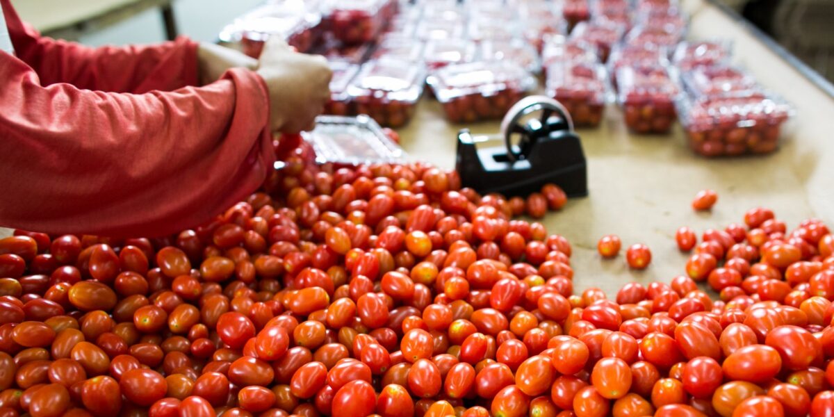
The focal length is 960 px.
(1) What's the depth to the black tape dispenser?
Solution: about 42.1 inches
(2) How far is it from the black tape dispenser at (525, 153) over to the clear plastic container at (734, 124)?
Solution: about 10.4 inches
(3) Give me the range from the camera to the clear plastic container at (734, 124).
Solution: about 44.7 inches
